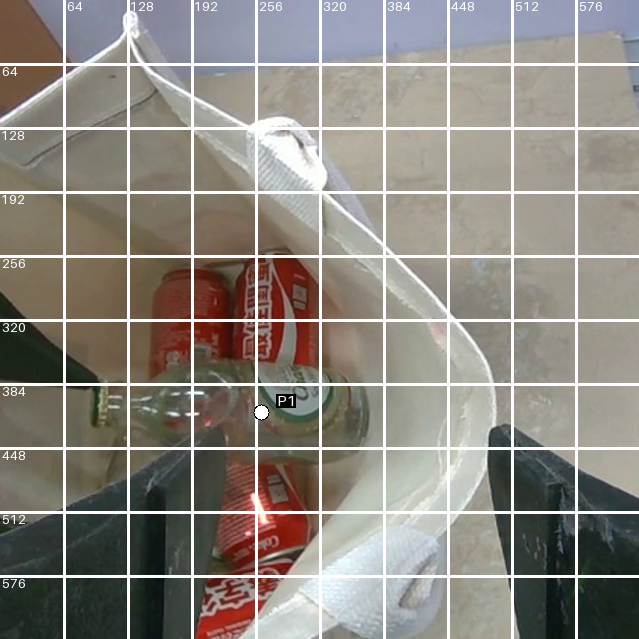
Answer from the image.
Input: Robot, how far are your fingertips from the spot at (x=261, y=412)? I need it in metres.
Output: 0.218 m
